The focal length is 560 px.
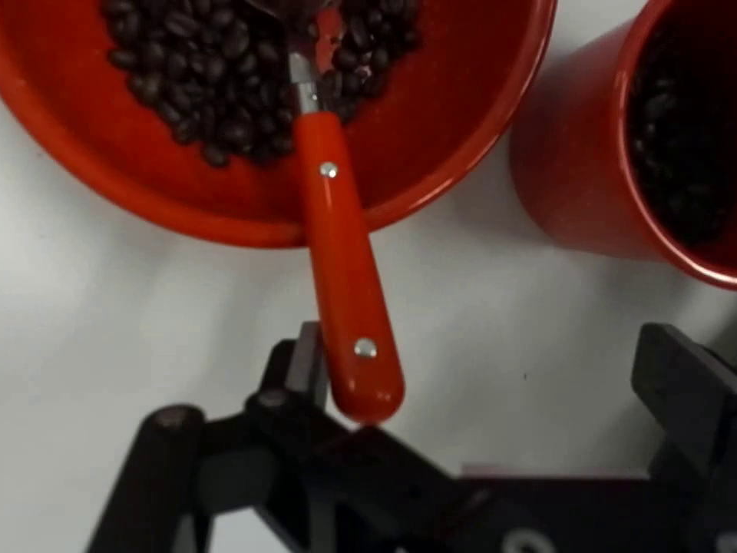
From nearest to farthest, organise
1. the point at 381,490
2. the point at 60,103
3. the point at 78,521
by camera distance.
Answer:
the point at 381,490
the point at 60,103
the point at 78,521

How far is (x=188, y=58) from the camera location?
193mm

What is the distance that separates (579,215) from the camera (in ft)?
0.583

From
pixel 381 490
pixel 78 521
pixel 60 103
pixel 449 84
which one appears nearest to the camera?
pixel 381 490

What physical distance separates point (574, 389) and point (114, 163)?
19.2 cm

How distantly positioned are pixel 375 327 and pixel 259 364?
0.095m

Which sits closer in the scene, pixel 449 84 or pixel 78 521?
pixel 449 84

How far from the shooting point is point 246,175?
0.198 m

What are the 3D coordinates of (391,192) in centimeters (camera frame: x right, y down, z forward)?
(0.7, -2.5, 16.9)

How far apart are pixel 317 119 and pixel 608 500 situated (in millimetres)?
122

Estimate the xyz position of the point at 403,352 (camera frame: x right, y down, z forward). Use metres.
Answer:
(0.014, 0.030, 0.222)

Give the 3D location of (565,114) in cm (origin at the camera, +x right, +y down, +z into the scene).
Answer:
(5.9, -4.9, 16.9)

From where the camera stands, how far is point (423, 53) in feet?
0.661

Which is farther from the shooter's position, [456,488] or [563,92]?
[563,92]

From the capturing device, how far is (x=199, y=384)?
0.212 metres

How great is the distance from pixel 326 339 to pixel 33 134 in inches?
3.68

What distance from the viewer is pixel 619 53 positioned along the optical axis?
14.4 cm

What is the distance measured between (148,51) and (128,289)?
8.3 cm

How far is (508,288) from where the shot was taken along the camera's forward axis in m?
0.227

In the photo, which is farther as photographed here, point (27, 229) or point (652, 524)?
point (27, 229)

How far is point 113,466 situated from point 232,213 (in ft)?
0.367

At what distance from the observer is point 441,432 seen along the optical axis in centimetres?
22.7

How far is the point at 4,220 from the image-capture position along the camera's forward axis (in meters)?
0.199
